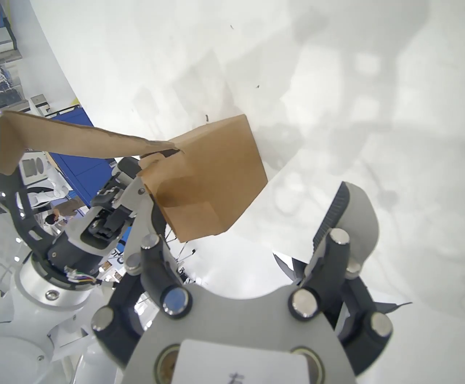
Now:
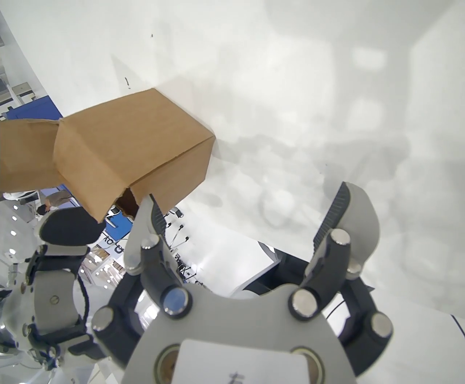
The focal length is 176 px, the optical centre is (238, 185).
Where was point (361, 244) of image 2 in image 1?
on the gripper
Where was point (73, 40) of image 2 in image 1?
[143, 71]
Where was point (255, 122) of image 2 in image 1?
[357, 168]
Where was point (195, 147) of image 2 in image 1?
moved
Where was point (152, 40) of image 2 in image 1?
[254, 89]
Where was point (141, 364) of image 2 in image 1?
on the gripper
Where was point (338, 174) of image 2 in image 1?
[433, 218]
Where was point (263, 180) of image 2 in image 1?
hidden
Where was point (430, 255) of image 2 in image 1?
out of view
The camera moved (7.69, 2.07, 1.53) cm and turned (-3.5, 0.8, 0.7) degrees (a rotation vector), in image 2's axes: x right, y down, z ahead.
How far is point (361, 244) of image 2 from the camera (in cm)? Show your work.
Same point in image 1: it moves with the camera, so can't triangulate
Depth by eye ≈ 7.7 cm
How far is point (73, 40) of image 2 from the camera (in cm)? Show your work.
Same point in image 1: (143, 71)
Lens distortion: too large to triangulate
Depth by eye ≈ 18.9 cm
